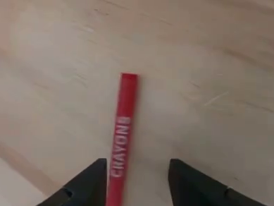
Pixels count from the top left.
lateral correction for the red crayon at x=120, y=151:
Left.
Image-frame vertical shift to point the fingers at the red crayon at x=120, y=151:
Up.
